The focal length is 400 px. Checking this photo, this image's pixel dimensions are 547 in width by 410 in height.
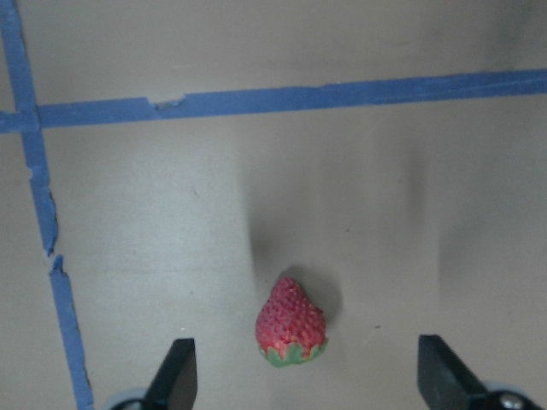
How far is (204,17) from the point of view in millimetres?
161

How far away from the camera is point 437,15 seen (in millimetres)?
157

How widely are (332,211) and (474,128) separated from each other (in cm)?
6.9

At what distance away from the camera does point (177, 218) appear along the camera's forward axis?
0.18 metres

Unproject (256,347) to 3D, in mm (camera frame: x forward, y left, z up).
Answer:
(196, 9, -70)

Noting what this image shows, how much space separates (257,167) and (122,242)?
0.07 metres

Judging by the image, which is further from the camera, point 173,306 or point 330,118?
point 173,306

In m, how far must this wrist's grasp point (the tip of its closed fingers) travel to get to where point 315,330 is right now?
0.01

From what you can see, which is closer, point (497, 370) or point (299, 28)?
point (299, 28)

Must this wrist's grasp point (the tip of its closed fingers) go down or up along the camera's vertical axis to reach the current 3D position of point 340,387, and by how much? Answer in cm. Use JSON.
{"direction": "down", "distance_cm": 3.3}

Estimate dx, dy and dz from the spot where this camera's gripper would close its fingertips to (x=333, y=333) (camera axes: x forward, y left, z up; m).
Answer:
(0.032, -0.016, -0.004)

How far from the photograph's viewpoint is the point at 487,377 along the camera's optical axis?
0.638 ft

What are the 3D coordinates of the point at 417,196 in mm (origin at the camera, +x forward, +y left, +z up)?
(175, -63, 5)

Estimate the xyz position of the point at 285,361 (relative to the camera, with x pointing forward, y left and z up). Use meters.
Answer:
(0.164, -0.004, -0.064)

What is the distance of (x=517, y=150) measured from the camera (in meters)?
0.17

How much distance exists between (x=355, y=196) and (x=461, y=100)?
0.192 feet

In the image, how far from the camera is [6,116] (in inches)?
6.86

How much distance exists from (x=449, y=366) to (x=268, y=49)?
5.26 inches

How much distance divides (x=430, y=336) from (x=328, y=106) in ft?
0.32

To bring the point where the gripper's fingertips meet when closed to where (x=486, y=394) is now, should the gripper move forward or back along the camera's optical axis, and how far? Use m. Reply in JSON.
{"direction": "back", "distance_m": 0.051}

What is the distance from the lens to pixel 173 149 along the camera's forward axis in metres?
0.17

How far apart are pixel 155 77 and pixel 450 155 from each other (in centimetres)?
13.0

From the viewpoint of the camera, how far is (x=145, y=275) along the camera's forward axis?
0.621ft

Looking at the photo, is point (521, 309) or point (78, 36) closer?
point (78, 36)

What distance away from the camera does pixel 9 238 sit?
0.19m
